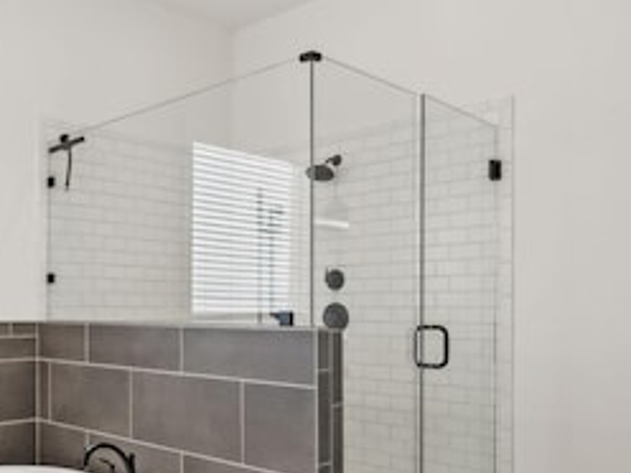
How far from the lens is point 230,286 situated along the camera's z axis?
2730mm

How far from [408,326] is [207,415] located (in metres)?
0.92

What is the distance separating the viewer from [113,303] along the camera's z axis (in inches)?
117

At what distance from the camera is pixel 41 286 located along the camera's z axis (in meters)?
3.10

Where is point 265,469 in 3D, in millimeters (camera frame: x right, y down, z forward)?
(-155, 732, 2250)

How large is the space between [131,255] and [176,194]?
1.08 feet

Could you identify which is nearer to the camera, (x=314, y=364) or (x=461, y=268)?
(x=314, y=364)

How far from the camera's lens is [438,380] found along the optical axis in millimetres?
3046

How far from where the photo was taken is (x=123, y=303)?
2.96 meters

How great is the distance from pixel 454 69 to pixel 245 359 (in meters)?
1.79

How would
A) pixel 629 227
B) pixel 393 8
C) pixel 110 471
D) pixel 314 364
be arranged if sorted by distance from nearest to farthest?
pixel 314 364 < pixel 110 471 < pixel 629 227 < pixel 393 8

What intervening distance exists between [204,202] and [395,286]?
840mm

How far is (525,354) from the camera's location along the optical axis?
3.27 meters

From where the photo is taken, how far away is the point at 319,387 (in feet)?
7.18

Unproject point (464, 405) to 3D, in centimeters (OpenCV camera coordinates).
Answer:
(58, 70, 315)

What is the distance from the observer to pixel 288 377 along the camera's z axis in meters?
2.25

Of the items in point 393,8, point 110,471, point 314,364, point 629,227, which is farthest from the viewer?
point 393,8

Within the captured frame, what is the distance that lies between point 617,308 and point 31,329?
2.34 metres

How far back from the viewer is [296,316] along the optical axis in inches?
94.9

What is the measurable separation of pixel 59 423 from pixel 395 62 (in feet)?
7.40

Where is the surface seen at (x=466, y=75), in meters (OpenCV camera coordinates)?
(0.59, -0.66, 3.51)

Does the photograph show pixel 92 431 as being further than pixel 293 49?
No
